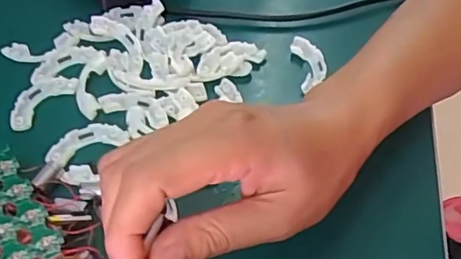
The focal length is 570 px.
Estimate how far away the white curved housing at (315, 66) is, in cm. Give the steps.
Endpoints: (296, 36), (311, 89)
Actual span ≈ 3.9 cm
Span in the image = sqrt((311 - 296)^2 + (89 - 36)^2) = 55 px
Distance from the camera = focal length * actual span / span in the image = 570 * 3.9 / 55 = 40.4 cm
